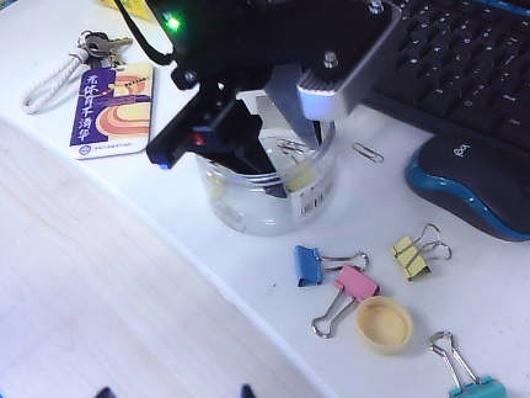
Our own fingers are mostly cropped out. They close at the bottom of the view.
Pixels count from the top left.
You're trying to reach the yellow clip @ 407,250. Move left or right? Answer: right
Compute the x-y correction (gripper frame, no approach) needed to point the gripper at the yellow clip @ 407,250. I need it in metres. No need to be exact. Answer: right by 0.12m, then down by 0.15m
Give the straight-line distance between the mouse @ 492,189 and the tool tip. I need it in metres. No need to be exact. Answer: around 0.32m
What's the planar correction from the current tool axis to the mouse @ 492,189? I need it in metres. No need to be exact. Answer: right by 0.17m, then down by 0.11m
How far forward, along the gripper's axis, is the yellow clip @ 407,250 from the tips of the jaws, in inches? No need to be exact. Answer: around 9in
